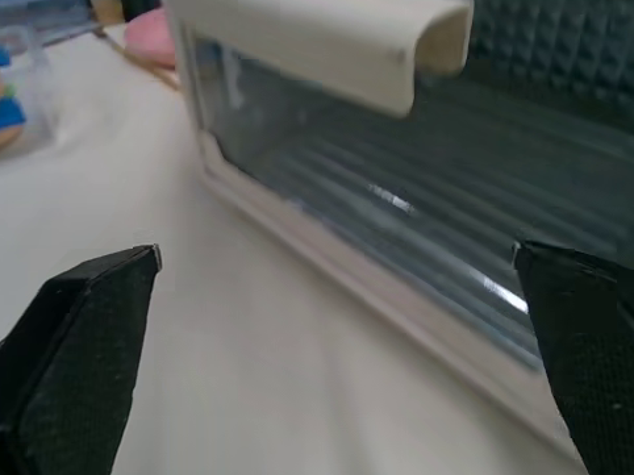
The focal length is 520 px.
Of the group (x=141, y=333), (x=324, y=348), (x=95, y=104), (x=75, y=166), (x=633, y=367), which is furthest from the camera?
(x=95, y=104)

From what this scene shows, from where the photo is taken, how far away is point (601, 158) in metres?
0.30

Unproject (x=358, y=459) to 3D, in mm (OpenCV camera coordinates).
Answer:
(16, 87, 204)

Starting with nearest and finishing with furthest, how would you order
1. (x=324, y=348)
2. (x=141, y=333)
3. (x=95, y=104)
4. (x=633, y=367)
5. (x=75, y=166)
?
(x=633, y=367) → (x=141, y=333) → (x=324, y=348) → (x=75, y=166) → (x=95, y=104)

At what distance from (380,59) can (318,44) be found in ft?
0.08

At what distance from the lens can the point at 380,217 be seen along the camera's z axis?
0.894 ft

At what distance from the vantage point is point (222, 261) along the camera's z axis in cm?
29.9

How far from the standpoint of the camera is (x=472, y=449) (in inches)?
7.97

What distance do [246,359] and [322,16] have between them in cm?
15.9

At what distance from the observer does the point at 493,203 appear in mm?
275

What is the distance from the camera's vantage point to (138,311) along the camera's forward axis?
0.09 meters

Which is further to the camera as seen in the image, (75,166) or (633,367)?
(75,166)

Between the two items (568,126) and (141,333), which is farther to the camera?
(568,126)

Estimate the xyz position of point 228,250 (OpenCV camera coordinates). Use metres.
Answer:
(-0.052, 0.008, 0.307)

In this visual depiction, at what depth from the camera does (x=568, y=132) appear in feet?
1.06

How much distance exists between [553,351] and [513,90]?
1.001 feet

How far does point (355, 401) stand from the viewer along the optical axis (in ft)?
0.73

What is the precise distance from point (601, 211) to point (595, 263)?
209 mm

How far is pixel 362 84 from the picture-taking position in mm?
146

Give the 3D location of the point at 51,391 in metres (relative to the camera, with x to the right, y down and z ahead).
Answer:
(-0.032, 0.018, 0.062)

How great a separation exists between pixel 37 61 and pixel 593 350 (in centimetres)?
45.2

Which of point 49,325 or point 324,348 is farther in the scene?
point 324,348
